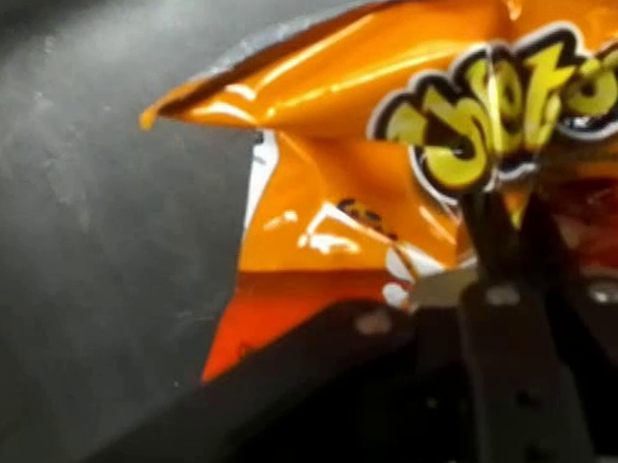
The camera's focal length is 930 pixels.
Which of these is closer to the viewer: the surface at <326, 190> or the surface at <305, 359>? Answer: the surface at <305, 359>
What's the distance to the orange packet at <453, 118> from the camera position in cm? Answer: 14.3 cm
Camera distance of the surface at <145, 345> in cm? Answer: 44.7 cm
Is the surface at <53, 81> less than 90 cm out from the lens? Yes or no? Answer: yes
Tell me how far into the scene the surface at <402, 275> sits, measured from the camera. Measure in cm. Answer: 15.7 cm
